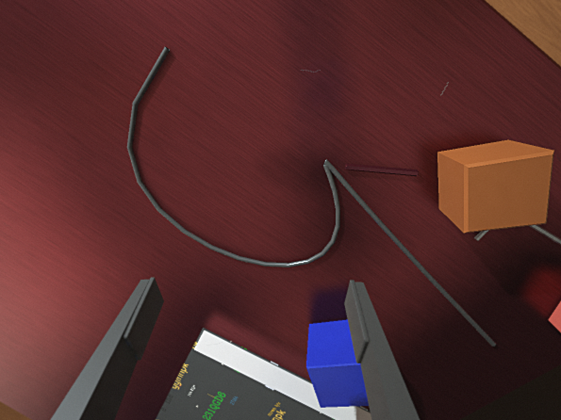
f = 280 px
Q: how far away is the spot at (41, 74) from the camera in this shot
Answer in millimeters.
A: 187 mm.
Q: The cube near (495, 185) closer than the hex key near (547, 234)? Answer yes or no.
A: Yes.
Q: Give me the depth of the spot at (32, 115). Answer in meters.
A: 0.20 m.
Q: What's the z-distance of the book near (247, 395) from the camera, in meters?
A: 0.24 m.
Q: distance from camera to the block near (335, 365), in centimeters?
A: 19 cm.
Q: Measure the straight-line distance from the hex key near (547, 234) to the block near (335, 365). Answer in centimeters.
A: 16 cm.
